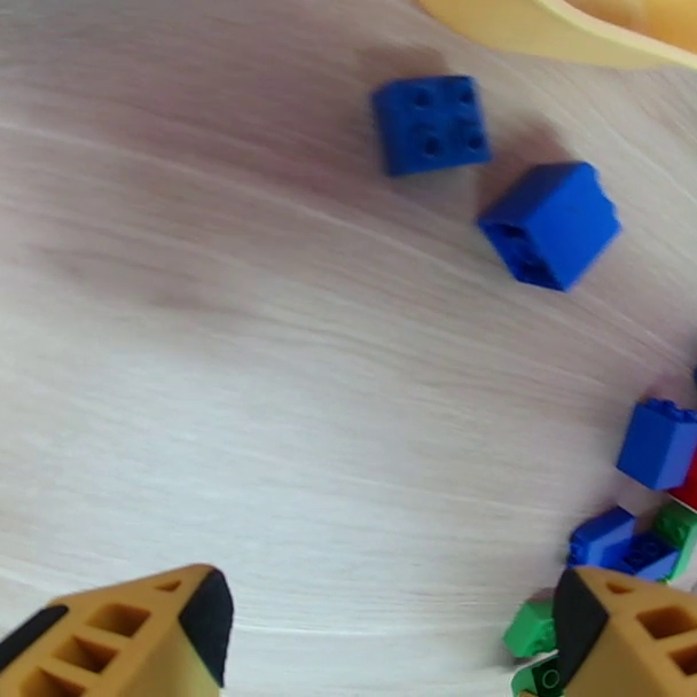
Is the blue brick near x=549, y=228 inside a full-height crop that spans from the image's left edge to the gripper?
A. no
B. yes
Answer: A. no
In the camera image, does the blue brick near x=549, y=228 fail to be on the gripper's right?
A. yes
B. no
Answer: B. no
